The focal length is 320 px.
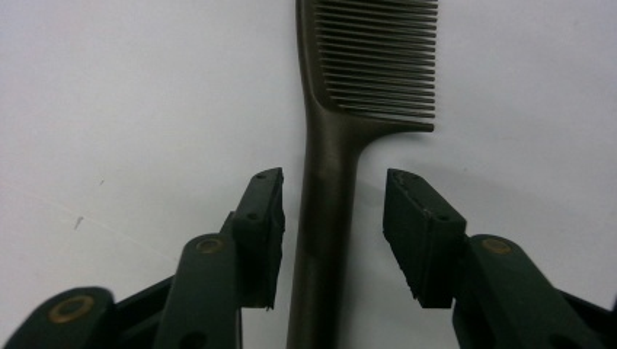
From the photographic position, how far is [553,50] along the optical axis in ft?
0.376

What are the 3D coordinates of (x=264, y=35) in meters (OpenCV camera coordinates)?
(-0.016, -0.052, 0.117)

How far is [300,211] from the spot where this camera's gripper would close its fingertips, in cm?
1.3

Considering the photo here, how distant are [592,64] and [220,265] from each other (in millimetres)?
145

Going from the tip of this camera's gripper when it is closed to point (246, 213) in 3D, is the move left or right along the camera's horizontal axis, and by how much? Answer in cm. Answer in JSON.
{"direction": "left", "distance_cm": 2.3}

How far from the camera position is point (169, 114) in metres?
0.120

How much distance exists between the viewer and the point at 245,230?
0.070 meters

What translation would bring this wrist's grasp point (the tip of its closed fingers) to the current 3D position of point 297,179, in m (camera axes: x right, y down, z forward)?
(-0.013, -0.007, 0.007)

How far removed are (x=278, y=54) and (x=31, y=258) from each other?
0.413 feet

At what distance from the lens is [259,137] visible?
0.392 feet

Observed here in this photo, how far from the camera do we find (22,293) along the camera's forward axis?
0.125m

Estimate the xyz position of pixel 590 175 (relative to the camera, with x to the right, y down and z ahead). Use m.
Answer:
(0.105, 0.000, 0.117)

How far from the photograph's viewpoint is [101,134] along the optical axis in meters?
0.121

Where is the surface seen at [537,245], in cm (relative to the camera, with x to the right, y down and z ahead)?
(8.7, 2.6, 11.8)

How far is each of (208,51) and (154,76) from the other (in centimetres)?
2.3

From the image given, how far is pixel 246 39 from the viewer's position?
11.8cm

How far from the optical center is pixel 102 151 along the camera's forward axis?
121 mm

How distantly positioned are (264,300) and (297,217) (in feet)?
0.157

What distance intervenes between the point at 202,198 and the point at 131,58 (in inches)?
2.34

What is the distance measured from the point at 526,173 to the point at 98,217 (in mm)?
165

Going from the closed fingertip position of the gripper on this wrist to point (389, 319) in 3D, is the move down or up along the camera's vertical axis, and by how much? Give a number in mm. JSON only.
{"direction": "down", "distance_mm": 47}

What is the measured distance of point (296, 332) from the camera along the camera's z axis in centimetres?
11.4
